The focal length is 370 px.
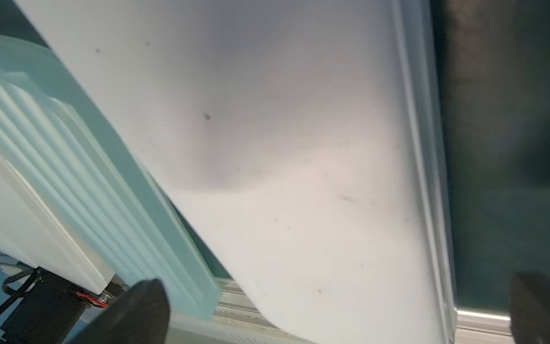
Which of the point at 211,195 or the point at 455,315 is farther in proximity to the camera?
the point at 455,315

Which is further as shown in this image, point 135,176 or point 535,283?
point 135,176

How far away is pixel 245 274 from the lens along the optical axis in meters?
0.161

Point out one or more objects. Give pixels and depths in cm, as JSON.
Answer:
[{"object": "white pencil case", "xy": [232, 41], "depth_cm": 7.0}]

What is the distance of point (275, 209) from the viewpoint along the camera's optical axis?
4.41 inches

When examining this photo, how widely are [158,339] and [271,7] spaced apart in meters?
0.087

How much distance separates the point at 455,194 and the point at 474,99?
0.128ft

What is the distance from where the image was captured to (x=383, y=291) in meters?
0.122

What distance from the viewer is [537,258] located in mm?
124

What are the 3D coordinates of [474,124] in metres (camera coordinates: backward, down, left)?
(-0.094, -0.012, -0.055)

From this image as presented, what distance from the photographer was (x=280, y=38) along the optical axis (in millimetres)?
65

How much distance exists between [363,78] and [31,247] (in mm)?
323

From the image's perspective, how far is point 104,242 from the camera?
0.248 metres

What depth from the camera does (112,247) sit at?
9.85 inches

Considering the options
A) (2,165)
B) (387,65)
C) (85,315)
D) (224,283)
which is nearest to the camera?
(387,65)

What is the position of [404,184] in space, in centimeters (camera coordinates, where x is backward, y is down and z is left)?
(-8.1, 0.2, -2.9)

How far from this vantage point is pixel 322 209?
0.101 metres

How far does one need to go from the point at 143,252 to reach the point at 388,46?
21.2cm
